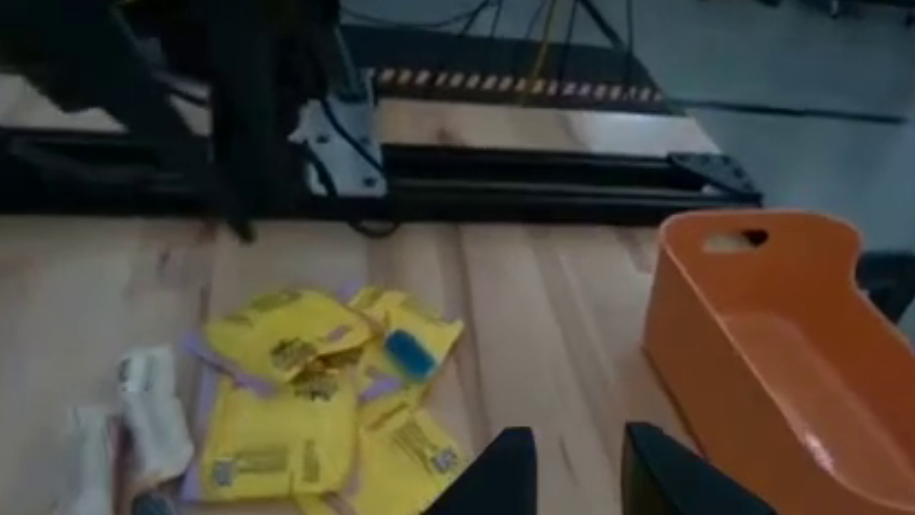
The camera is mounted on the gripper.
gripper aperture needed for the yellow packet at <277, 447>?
I'd estimate 70 millimeters.

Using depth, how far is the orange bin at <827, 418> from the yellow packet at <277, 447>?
Best guess: 309 millimeters.

